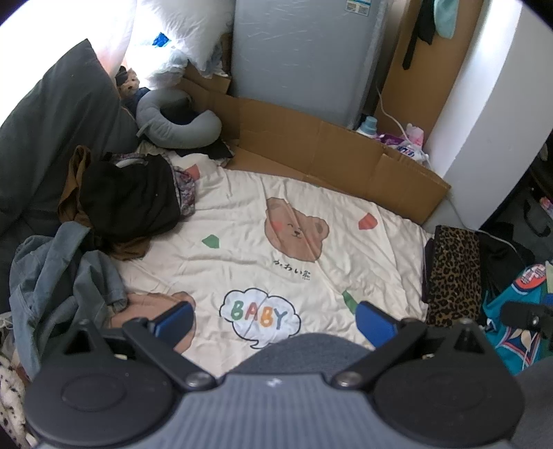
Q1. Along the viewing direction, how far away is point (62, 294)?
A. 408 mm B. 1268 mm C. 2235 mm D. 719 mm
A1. A

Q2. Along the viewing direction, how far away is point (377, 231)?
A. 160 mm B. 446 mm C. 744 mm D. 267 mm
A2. C

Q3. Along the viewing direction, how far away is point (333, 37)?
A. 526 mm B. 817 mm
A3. A

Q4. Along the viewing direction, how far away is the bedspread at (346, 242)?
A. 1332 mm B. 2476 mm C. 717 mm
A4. C

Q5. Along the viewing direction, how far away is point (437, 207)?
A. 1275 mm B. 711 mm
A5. B

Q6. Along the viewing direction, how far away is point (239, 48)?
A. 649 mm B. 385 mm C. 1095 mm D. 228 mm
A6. A

